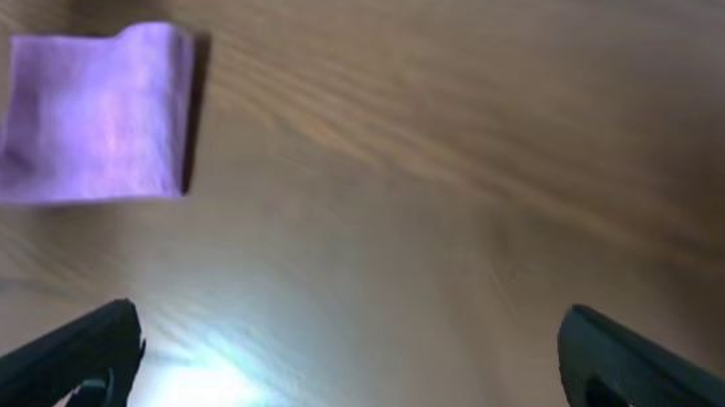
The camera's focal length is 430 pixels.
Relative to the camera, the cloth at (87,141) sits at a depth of 33.1 centimetres.
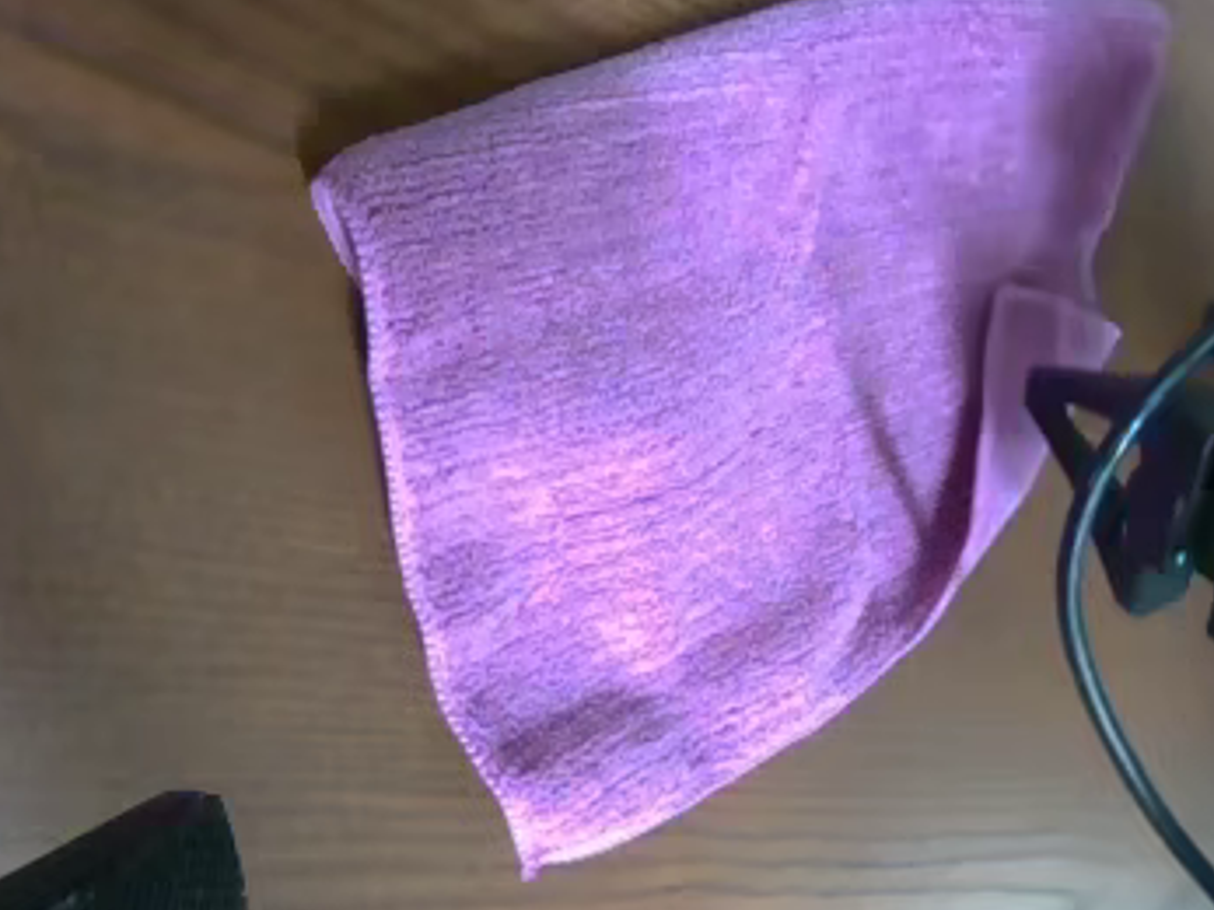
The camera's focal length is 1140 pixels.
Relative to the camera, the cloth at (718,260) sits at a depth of 31.4 centimetres.
